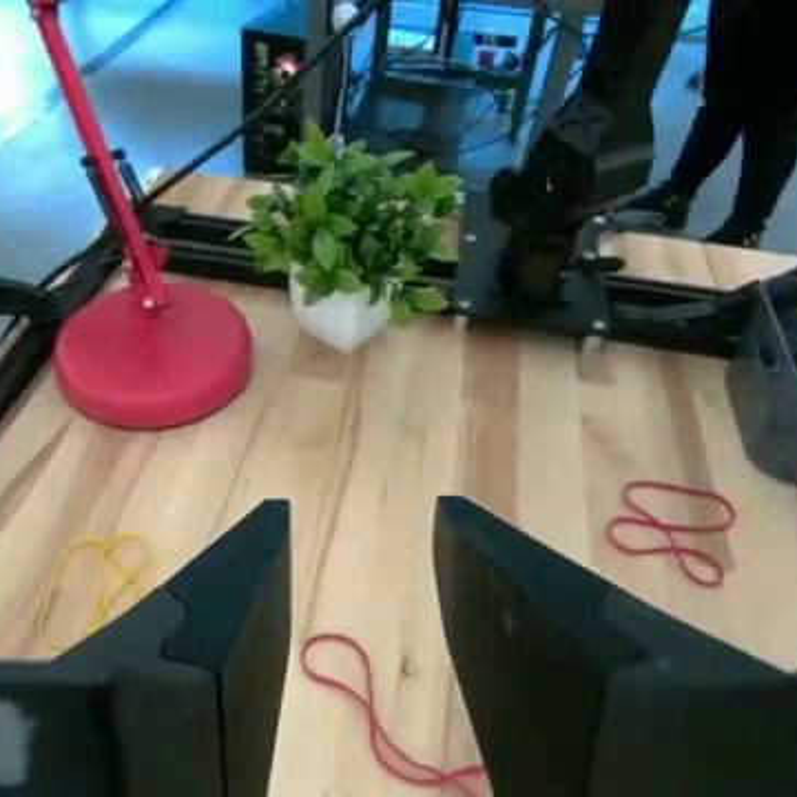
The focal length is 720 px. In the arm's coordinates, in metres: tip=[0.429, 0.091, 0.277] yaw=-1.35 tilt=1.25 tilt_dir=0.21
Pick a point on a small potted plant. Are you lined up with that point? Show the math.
Small potted plant: at (346, 229)
Where the gripper would land, going straight down: below the image
Gap right in the image ≈ 0.021 m
Gap up in the image ≈ 0.371 m
Image right, in the arm's axes = (cos(yaw), sin(yaw)) = (cos(-1.35), sin(-1.35)) = (0.219, -0.976)
Image up, in the arm's axes = (-sin(yaw), cos(yaw)) = (0.976, 0.219)
Move = gap right × image right + gap up × image up = 0.021 × (0.219, -0.976) + 0.371 × (0.976, 0.219) = (0.367, 0.061) m
New position = tip + move = (0.429, 0.091) + (0.367, 0.061) = (0.796, 0.152) m
Distance to move = √(0.367² + 0.061²) = 0.372 m
Lined up (within 0.02 m)? 0.372 ≥ 0.02, so no
